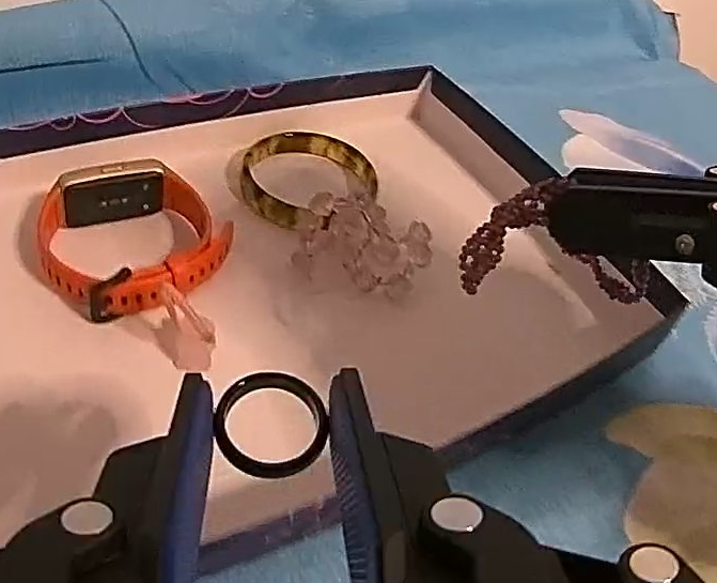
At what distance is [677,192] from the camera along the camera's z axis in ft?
0.512

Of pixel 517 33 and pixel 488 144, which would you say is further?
pixel 517 33

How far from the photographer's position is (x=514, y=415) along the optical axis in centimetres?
19.7

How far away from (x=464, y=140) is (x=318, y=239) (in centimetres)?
11.7

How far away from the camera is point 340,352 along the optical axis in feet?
0.765

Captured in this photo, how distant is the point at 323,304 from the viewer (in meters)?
0.247

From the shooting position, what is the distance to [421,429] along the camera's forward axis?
8.59 inches

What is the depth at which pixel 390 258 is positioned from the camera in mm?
258

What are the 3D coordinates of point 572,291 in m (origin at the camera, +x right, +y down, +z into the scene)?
(0.095, 0.001, 0.283)

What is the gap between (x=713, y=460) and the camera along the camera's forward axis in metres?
0.231

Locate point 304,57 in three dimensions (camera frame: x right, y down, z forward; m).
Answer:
(-0.031, -0.142, 0.383)

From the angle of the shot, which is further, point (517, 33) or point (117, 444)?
point (517, 33)

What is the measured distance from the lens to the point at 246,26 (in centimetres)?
35.0

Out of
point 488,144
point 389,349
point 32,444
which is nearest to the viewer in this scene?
point 32,444

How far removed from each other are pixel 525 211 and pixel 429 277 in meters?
0.093

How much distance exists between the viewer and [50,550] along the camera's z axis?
0.071 m

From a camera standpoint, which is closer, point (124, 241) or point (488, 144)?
point (124, 241)

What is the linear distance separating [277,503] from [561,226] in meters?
0.113

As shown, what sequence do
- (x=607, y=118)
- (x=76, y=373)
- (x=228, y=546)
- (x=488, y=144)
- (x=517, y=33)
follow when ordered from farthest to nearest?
1. (x=517, y=33)
2. (x=607, y=118)
3. (x=488, y=144)
4. (x=76, y=373)
5. (x=228, y=546)

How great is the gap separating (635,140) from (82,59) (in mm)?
339

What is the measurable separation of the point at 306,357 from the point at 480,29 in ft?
1.065

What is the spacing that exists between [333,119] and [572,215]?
0.598 ft

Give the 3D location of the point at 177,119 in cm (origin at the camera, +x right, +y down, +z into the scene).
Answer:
(-7.9, -7.6, 27.7)
